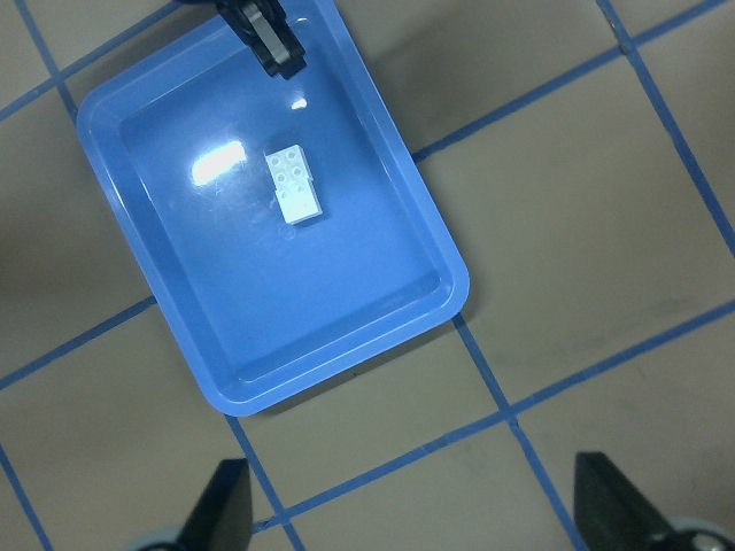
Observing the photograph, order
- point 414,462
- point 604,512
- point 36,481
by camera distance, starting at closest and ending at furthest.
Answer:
point 604,512, point 414,462, point 36,481

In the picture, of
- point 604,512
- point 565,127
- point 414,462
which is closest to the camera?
point 604,512

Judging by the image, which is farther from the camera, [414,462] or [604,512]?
[414,462]

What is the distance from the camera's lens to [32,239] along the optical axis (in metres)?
0.54

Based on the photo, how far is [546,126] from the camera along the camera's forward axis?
0.47 meters

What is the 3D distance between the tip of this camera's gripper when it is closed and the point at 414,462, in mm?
359

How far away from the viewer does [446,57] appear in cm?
47.9

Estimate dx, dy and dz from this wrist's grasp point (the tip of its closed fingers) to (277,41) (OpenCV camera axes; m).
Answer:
(-0.071, -0.207, 0.182)

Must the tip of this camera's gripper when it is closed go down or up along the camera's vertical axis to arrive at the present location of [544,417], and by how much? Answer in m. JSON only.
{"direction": "down", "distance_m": 0.070}

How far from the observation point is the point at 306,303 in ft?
1.65

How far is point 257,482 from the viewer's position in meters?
0.52

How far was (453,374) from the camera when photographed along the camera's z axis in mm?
490

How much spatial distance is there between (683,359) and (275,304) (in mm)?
368

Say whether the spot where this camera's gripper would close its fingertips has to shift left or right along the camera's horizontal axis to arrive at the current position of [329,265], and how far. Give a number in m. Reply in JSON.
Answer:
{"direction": "left", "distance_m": 0.050}

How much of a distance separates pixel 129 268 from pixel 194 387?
0.13m

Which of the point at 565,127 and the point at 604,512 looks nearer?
the point at 604,512

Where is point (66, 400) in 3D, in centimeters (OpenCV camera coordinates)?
(-30.9, 12.7, 54.1)

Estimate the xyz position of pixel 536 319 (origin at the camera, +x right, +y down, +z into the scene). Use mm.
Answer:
(149, 39, 478)

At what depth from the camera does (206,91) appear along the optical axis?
50.6cm

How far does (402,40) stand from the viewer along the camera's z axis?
0.48 meters

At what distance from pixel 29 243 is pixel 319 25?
36.1cm

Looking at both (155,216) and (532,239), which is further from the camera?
(155,216)

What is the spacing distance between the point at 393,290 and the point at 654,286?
227mm

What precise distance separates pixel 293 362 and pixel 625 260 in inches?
12.31

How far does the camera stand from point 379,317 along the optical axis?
1.622ft

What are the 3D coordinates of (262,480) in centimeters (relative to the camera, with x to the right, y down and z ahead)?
(-10.4, 19.9, 51.8)

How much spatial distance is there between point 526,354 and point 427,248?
0.426ft
